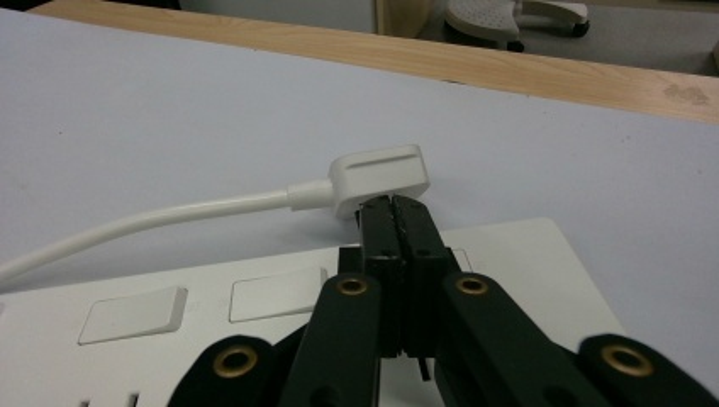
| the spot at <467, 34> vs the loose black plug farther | loose black plug not found |
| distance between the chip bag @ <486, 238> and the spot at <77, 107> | chip bag not found |
